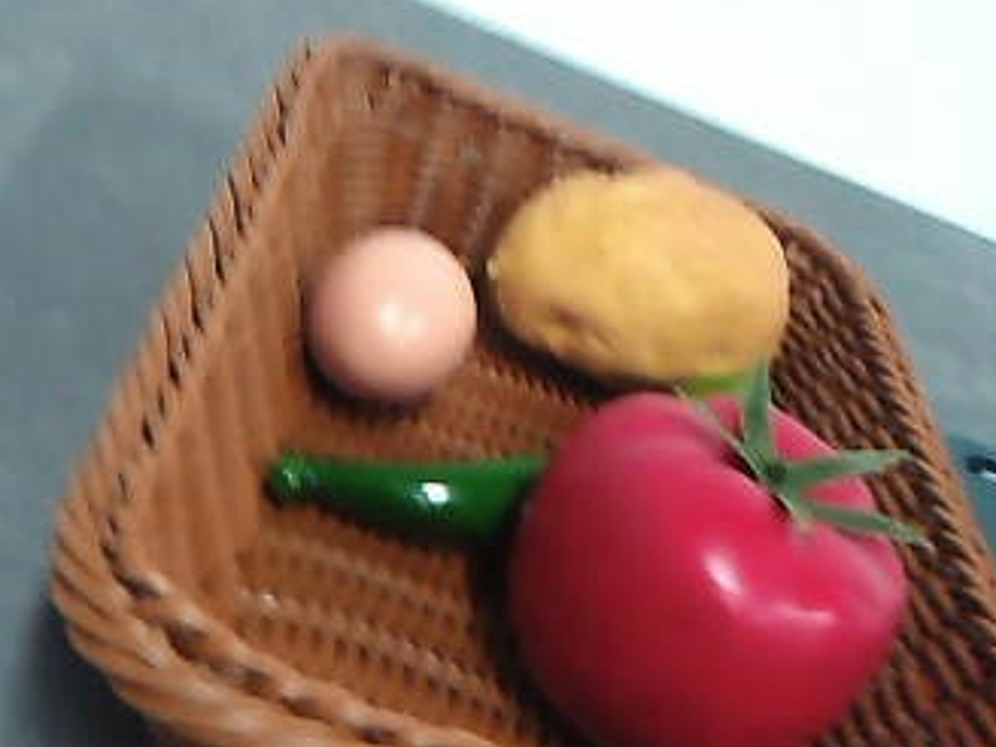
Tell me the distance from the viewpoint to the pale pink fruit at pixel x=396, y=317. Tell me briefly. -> Somewhere near 34.0 cm.
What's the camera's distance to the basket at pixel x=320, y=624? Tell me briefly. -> It's about 29.5 cm away.
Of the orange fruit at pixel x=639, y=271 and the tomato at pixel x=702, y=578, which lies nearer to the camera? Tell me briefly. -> The closer one is the tomato.
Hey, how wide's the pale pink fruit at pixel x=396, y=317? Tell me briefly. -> I'd say 4.5 cm.
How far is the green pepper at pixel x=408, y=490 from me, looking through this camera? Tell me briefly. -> Approximately 31.5 cm.
